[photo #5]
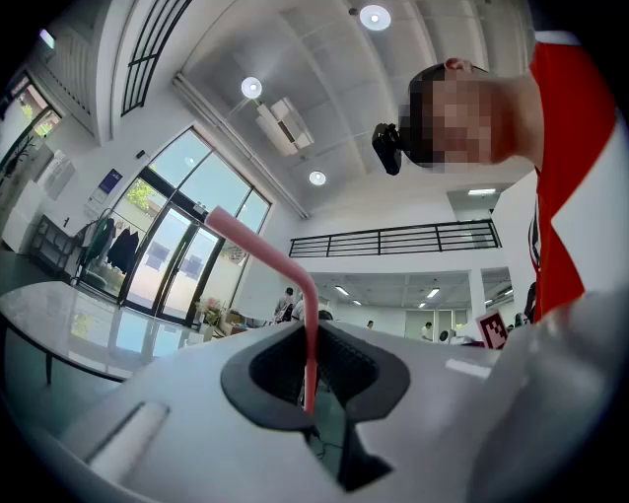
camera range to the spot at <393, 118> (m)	3.11
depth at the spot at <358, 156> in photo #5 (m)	4.39
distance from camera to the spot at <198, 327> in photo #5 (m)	2.76
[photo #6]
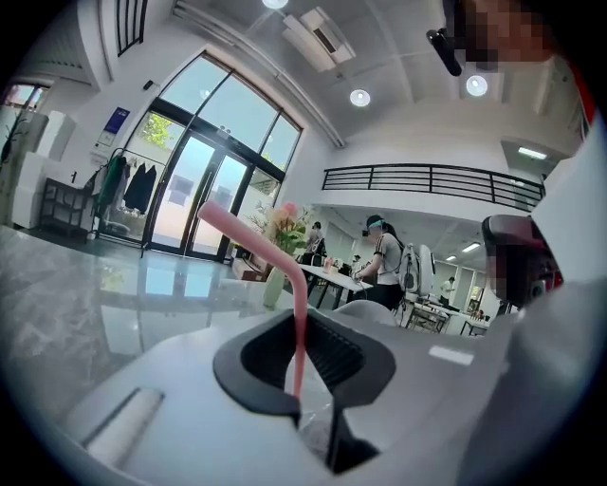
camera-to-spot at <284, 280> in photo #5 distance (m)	5.19
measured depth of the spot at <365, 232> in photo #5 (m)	4.24
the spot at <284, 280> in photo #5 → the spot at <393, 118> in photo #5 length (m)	6.26
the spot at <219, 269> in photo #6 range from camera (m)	2.70
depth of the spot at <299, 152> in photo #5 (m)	4.67
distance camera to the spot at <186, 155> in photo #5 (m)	2.60
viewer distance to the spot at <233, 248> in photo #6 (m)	3.21
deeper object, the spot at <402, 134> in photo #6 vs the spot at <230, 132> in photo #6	spot at <402, 134> in photo #6
